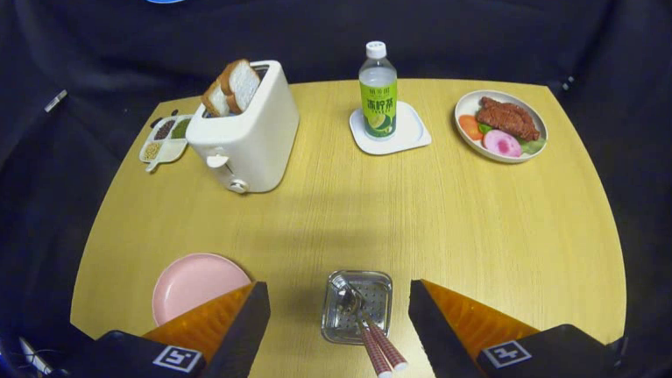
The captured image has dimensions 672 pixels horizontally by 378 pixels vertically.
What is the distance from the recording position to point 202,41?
2.027ft

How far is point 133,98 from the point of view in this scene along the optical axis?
0.810 meters

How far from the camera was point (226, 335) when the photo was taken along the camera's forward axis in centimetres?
9.0

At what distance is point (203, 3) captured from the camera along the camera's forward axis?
0.506m

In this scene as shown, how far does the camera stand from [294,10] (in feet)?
1.772

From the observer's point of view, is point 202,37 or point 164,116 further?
point 164,116

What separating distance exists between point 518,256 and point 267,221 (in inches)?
16.15

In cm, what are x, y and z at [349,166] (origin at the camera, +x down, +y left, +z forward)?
(-4.8, -2.4, 52.3)

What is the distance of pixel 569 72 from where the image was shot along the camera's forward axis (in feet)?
1.848

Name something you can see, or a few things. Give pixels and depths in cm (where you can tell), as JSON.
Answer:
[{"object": "round pink plate", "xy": [195, 283], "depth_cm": 42.6}, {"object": "white toaster", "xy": [246, 131], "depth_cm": 38.7}, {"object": "square silver wire cutlery holder", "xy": [357, 304]}, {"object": "green-labelled bottle", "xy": [378, 91], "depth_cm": 42.8}, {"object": "light wooden table", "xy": [474, 236], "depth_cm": 38.8}, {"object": "white coaster", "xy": [409, 131], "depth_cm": 53.6}]

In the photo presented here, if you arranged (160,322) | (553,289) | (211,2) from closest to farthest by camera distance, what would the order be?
1. (553,289)
2. (160,322)
3. (211,2)

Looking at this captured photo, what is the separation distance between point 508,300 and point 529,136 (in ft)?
1.086

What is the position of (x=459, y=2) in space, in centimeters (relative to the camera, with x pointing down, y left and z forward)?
(-47.6, -27.6, 46.7)

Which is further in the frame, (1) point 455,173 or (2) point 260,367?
(1) point 455,173

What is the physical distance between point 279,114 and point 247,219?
222 mm

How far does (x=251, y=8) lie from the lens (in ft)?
1.740

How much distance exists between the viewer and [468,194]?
1.409 ft

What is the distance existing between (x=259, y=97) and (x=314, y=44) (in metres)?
0.329
